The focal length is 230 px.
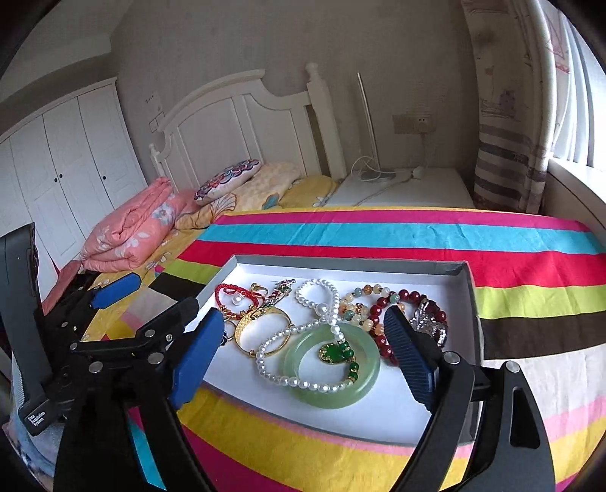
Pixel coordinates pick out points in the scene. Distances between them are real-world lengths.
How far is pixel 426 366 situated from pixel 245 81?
131.2 centimetres

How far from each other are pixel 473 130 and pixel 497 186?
385mm

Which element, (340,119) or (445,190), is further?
(340,119)

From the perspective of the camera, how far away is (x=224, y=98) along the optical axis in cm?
104.3

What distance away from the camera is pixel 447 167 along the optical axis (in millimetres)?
857

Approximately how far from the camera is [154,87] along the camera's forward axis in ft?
3.925

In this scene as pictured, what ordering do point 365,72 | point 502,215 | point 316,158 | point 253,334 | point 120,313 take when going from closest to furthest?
point 253,334, point 502,215, point 120,313, point 365,72, point 316,158

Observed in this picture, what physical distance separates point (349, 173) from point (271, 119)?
0.479 metres

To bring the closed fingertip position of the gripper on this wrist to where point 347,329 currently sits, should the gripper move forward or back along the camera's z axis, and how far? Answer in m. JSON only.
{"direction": "forward", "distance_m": 0.057}

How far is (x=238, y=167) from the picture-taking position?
101.8 cm

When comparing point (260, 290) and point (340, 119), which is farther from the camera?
point (340, 119)

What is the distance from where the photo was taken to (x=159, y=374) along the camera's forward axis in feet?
0.201

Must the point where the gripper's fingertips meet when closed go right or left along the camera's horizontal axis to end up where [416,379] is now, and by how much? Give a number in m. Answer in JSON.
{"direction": "right", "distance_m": 0.041}

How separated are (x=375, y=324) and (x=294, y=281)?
0.370ft

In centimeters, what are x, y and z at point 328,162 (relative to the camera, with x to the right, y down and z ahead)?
(11.5, -41.8, 105.8)

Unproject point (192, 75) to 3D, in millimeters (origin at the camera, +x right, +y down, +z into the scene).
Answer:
(-720, -1123, 1050)

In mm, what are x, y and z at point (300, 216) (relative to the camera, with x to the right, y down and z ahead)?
(-9, -64, 438)

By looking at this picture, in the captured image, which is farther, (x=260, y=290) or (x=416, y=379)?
(x=260, y=290)

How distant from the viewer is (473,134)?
2.350ft

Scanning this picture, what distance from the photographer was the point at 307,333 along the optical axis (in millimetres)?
193

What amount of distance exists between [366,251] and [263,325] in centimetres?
16.3

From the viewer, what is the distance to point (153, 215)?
0.999 m

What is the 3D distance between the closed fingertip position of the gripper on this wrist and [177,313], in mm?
84

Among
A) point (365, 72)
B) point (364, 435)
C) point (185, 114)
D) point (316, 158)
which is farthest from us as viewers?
point (185, 114)

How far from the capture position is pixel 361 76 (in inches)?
30.72

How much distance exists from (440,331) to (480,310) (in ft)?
0.227

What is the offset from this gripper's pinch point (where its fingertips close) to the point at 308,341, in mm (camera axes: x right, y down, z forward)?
(2, 42, 62)
